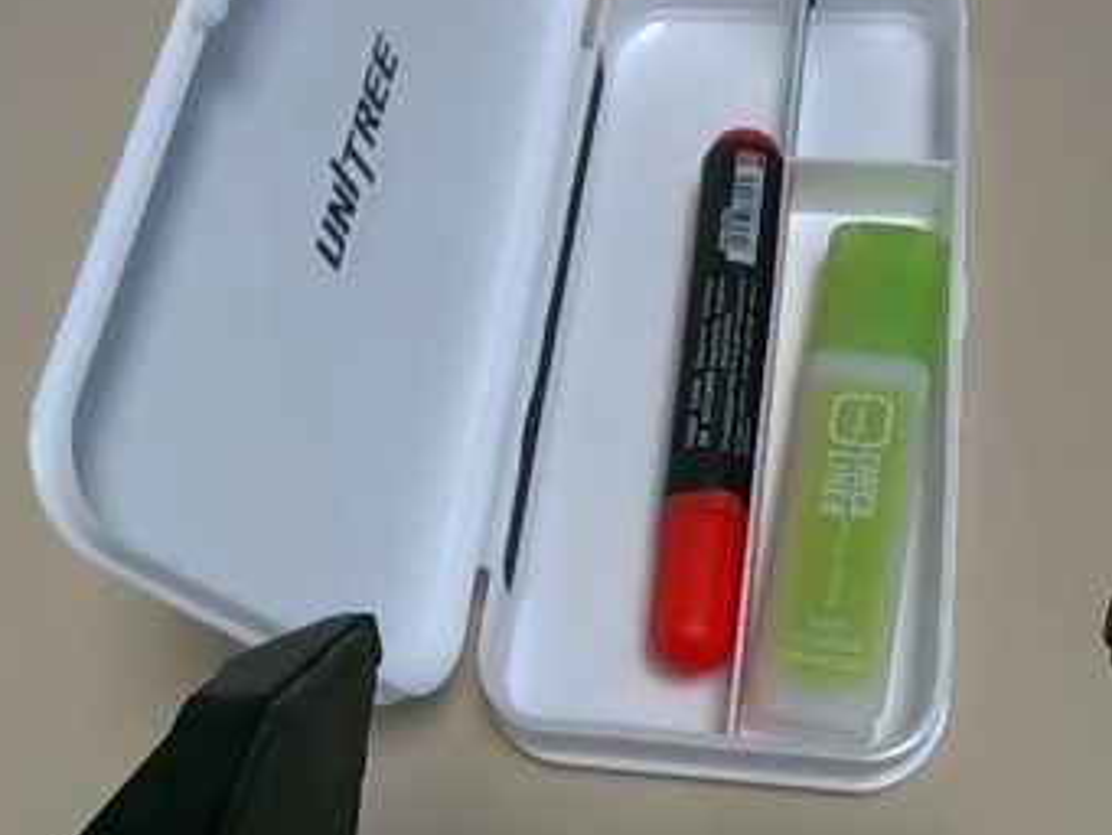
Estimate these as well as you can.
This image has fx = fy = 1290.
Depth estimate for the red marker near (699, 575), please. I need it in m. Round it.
0.24 metres.
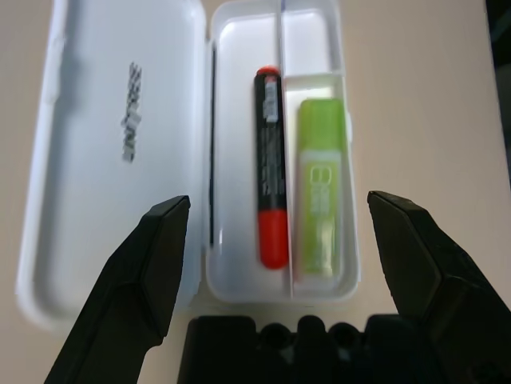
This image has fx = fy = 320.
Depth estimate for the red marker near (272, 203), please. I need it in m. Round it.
0.18 metres.
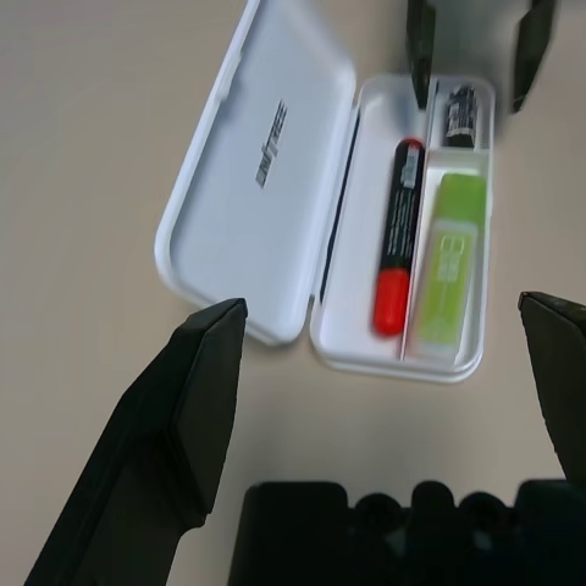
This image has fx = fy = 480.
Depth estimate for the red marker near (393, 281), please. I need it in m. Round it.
0.25 metres.
